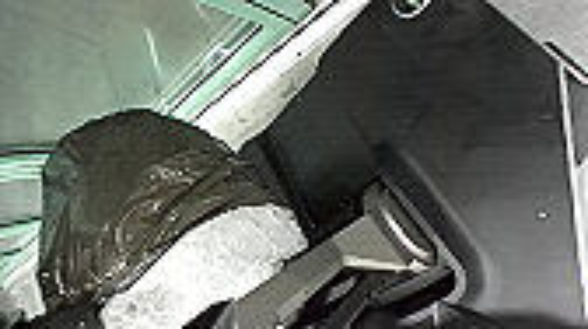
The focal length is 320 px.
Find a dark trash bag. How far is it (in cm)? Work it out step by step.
Pixel: (141, 176)
Endpoints: (39, 247), (212, 140)
Span in pixels = √((212 − 39)² + (247 − 140)²) = 203 px
Actual span ≈ 23.5 cm
Distance = focal length × actual span ÷ span in pixels = 320 × 23.5 ÷ 203 = 37.0 cm
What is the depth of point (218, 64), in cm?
95.3
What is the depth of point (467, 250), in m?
0.400
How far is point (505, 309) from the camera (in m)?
0.371
